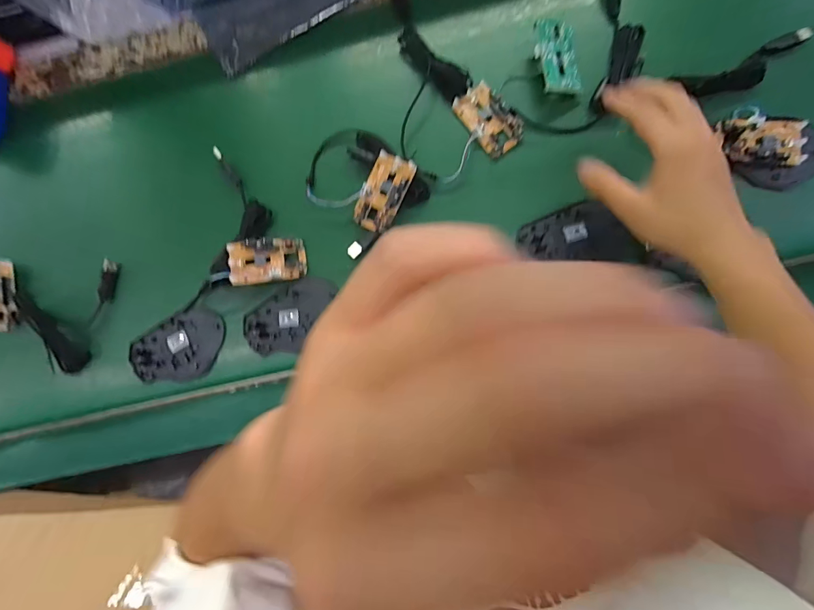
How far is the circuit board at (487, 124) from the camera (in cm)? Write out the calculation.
Edges: (467, 90), (514, 148)
Actual size ≈ 8.1 cm
Apparent size = √((514 - 467)² + (148 - 90)²) = 75 px
Focal length ≈ 400 px
Depth = focal length × actual size / apparent size = 400 × 8.1 / 75 = 43.2 cm
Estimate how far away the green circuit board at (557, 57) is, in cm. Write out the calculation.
Edges: (547, 18), (562, 94)
Actual size ≈ 8.3 cm
Apparent size = √((562 - 547)² + (94 - 18)²) = 77 px
Depth = focal length × actual size / apparent size = 400 × 8.3 / 77 = 43.1 cm
